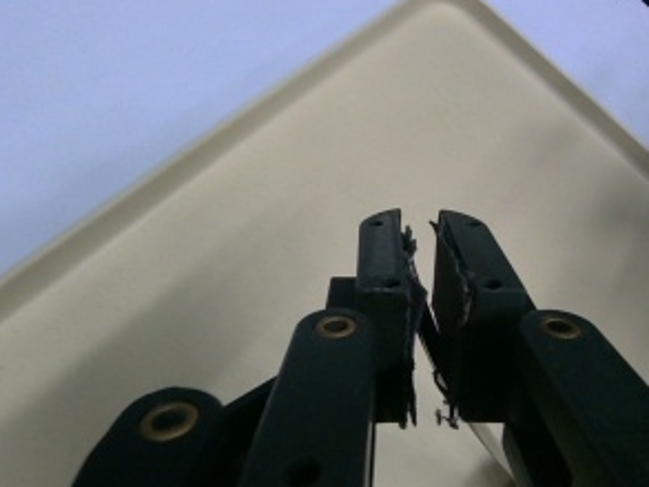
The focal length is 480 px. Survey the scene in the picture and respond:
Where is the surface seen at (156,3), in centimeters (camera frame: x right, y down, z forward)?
(-7.8, -11.3, 23.1)

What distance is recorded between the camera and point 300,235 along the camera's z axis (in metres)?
0.20

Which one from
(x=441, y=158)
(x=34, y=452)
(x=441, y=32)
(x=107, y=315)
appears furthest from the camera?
(x=441, y=32)

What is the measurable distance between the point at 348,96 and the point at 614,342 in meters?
0.18

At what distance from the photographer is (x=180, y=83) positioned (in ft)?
0.71

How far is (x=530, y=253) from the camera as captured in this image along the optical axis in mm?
235

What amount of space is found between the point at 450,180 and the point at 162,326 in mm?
150

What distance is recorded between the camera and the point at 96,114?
0.656 feet

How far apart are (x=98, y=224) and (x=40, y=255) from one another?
20 mm

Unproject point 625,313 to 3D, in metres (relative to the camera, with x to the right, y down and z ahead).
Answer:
(0.158, 0.037, 0.237)

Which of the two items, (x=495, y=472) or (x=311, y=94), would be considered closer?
(x=495, y=472)

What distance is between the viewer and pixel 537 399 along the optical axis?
0.203 ft

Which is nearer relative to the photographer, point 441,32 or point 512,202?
point 512,202

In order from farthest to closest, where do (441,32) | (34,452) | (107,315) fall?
(441,32) > (107,315) > (34,452)

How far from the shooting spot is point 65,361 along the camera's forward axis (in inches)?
6.33

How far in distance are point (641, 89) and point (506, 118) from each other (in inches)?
5.79

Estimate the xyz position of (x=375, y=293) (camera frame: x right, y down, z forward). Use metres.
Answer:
(0.009, 0.008, 0.080)

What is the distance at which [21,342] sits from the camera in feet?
0.52

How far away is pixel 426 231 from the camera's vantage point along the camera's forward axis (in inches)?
8.74

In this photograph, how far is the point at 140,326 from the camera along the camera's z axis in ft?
0.56

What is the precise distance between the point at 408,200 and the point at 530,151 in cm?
9.3

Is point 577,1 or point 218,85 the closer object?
point 218,85

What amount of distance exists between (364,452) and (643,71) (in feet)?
1.33
